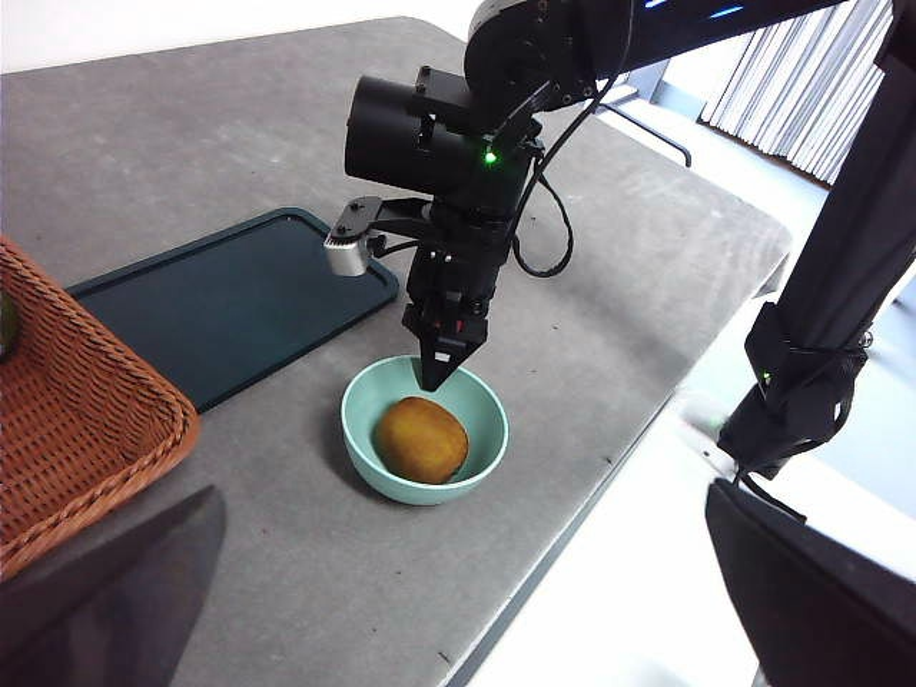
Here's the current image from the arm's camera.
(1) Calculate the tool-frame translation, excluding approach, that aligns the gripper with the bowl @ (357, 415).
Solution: 8.4 cm to the left, 14.7 cm down
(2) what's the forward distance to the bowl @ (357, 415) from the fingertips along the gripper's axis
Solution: 32.7 cm
